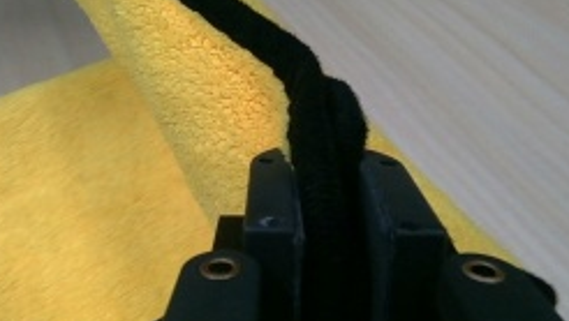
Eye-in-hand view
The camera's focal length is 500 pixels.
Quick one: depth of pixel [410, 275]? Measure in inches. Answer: 2.9
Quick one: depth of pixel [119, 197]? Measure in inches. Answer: 7.5
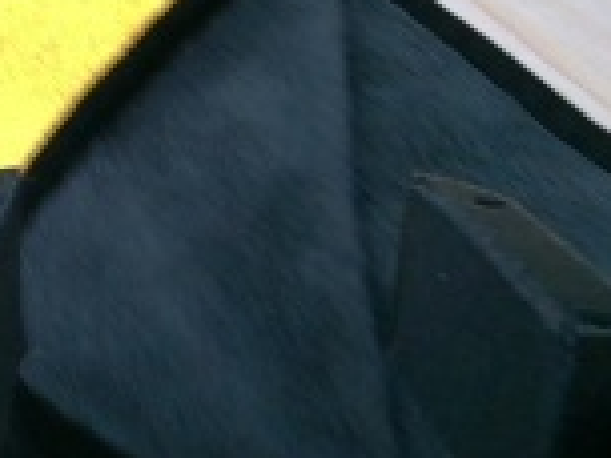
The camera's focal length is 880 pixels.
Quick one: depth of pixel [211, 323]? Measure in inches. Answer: 6.9
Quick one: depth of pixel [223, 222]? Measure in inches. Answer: 7.5
